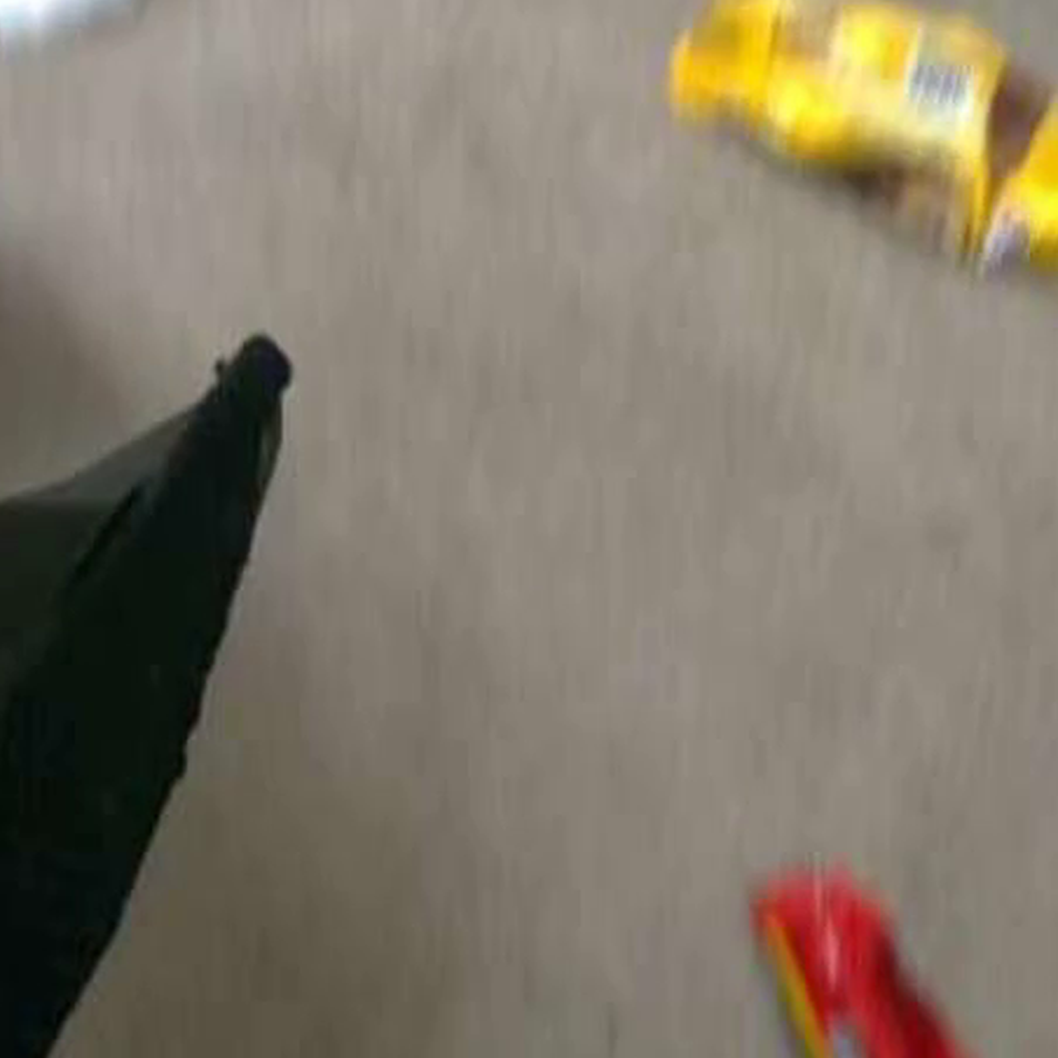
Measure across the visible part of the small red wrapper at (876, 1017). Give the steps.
True size ~ 3.2 cm
Opposite edges: (806, 1055), (924, 992)
Size in pixels = sqrt((924 - 806)**2 + (1055 - 992)**2) = 134 px
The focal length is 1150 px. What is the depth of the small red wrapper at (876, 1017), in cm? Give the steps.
Distance = focal length * true size / size in pixels = 1150 * 3.2 / 134 = 27.5 cm
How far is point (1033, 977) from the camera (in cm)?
29.4
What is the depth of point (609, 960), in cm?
26.5
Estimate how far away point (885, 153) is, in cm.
46.2
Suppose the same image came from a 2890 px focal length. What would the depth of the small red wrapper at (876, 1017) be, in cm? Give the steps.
Distance = focal length * true size / size in pixels = 2890 * 3.2 / 134 = 69.0 cm
